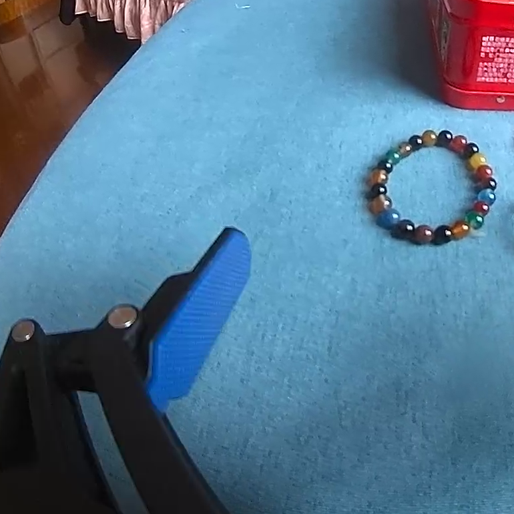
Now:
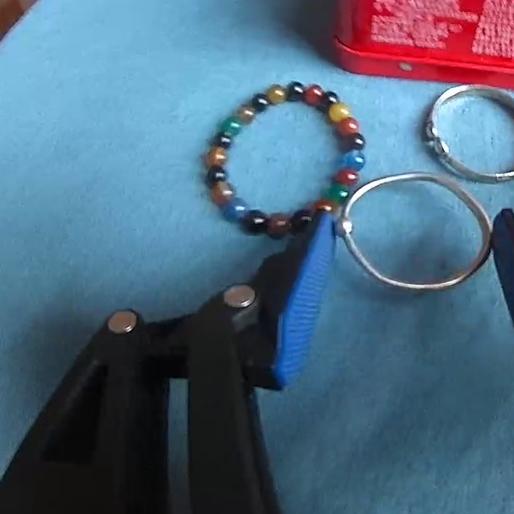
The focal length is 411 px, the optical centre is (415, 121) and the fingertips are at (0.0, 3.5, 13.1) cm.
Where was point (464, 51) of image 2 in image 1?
out of view
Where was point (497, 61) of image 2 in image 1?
out of view
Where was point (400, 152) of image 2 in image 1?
[512, 161]
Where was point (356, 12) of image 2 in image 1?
[465, 61]
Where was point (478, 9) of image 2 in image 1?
out of view
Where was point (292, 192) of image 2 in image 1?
[446, 198]
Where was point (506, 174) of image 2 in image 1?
out of view
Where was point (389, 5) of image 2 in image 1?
[491, 54]
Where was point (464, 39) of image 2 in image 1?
out of view
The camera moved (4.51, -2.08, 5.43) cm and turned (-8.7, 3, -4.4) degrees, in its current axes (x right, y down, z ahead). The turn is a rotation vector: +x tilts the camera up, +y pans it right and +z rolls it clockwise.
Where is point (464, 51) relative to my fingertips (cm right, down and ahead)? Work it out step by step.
In image 1: out of view, so can't triangulate
Estimated depth ≈ 17.7 cm
Right of the camera = (x - centre x) * depth / focal length = (464 - 415) * 17.7 / 411 = 2.1 cm
Down from the camera = (y - centre y) * depth / focal length = (51 - 121) * 17.7 / 411 = -3.0 cm
Offset = (right, down, depth) - fingertips = (2.1, -3.0, 17.7) - (0.0, 3.5, 13.1) = (2.1, -6.5, 4.6) cm
Between the fingers? no
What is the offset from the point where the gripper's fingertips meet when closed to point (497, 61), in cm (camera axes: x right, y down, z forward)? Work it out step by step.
In image 1: out of view, so can't triangulate
Estimated depth ≈ 18.2 cm
Right of the camera = (x - centre x) * depth / focal length = (497 - 415) * 18.2 / 411 = 3.6 cm
Down from the camera = (y - centre y) * depth / focal length = (61 - 121) * 18.2 / 411 = -2.7 cm
Offset = (right, down, depth) - fingertips = (3.6, -2.7, 18.2) - (0.0, 3.5, 13.1) = (3.6, -6.2, 5.1) cm
Between the fingers? no
